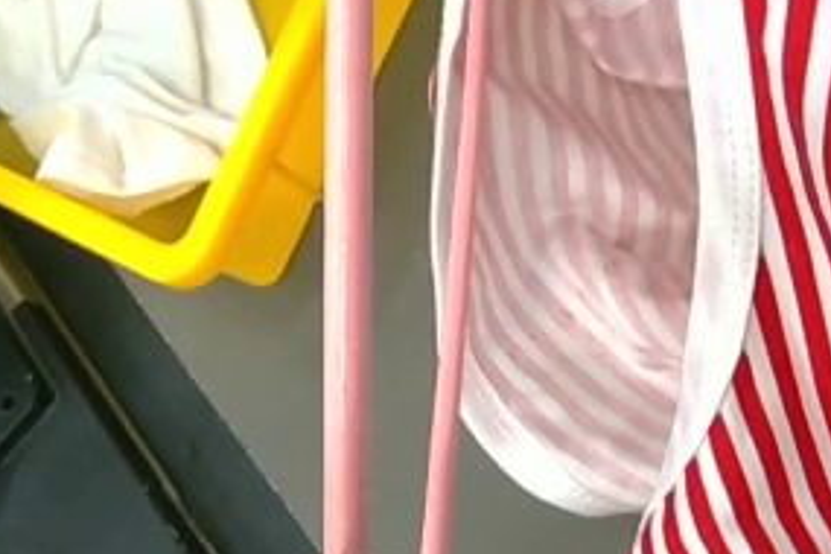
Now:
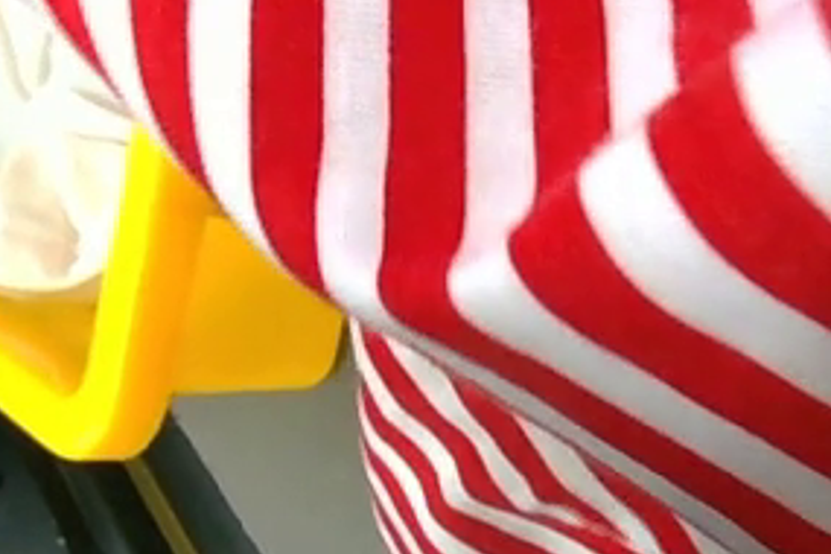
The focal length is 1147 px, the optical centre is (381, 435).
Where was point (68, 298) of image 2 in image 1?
[123, 203]
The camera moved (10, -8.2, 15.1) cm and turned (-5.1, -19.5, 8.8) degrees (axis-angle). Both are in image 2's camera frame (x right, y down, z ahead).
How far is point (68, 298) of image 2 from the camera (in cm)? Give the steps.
Same point in image 1: (123, 203)
Lens distortion: small
With the camera's turn undone = (123, 203) rotated by (5.1, 19.5, -8.8) degrees = (475, 113)
Parallax in x = 475 − 68 = 407 px
Pixels from centre = 475 − 381 = 94 px
Depth = (focal length × move right − pixels from centre × move ahead) / parallax = (1147 × 10 − 94 × 15.1) / 407 = (11470 − 1419.4) / 407 = 10050.6 / 407 = 24.7 cm
